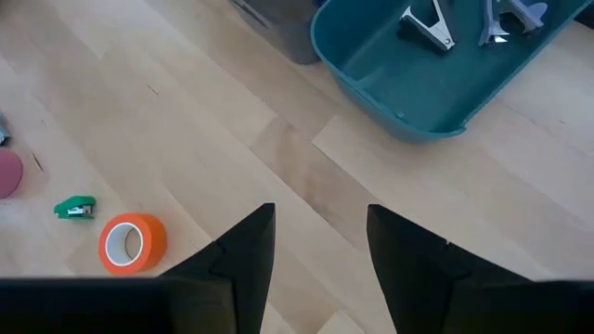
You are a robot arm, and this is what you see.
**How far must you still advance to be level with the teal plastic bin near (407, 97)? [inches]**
7.8

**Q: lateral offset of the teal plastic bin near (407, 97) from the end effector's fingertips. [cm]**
9.7 right

